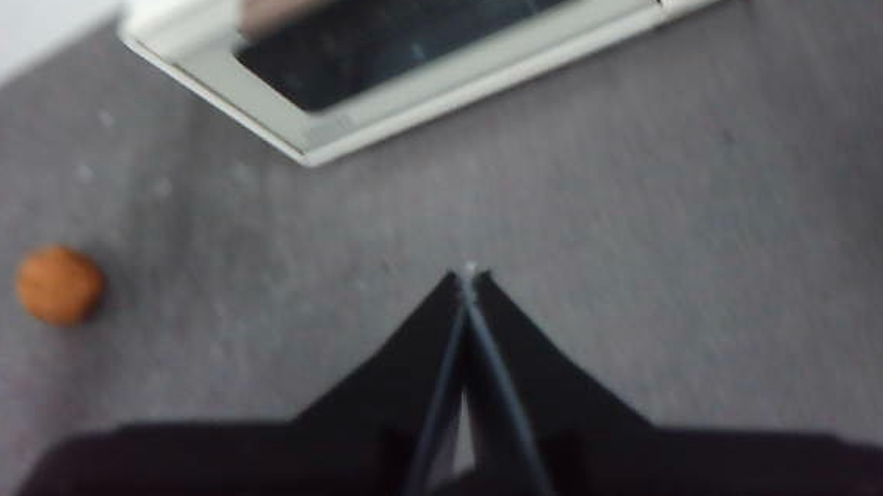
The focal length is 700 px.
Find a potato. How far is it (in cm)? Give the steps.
Position in the image: (60, 285)
Endpoints: (45, 321), (72, 249)
Apparent span = √((72 − 45)² + (321 − 249)²) = 77 px
Actual span ≈ 6.4 cm
Distance = focal length × actual span / apparent span = 700 × 6.4 / 77 = 58.2 cm
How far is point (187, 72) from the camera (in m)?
0.461
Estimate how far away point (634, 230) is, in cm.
43.3
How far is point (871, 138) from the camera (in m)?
0.395
